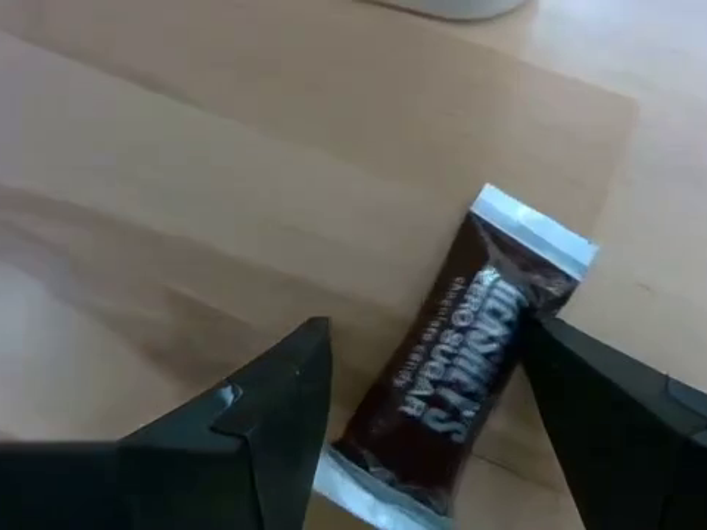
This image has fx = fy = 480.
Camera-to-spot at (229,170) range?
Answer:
Approx. 12.3cm
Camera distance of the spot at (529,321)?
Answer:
Approx. 10.1cm
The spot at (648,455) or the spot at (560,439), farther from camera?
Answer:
The spot at (560,439)
